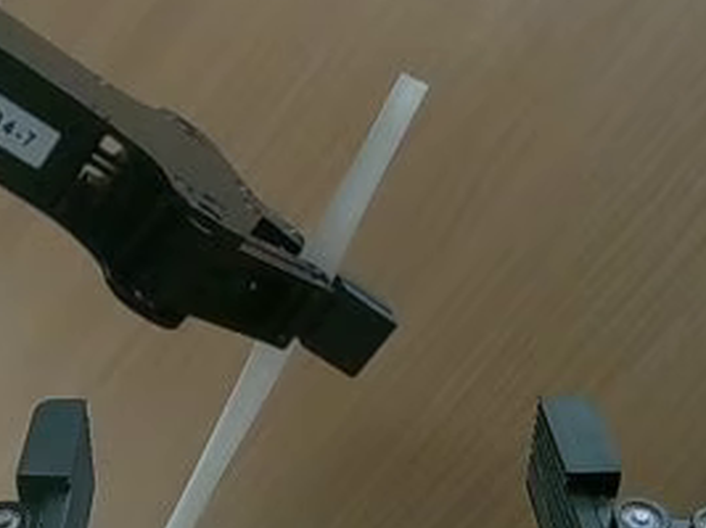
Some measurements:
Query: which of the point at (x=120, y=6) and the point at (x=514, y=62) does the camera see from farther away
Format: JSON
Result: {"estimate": "point at (x=120, y=6)"}
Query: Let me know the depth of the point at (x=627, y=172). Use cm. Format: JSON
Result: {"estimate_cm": 59.6}
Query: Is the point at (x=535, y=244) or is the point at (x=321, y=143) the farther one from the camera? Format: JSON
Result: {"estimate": "point at (x=321, y=143)"}
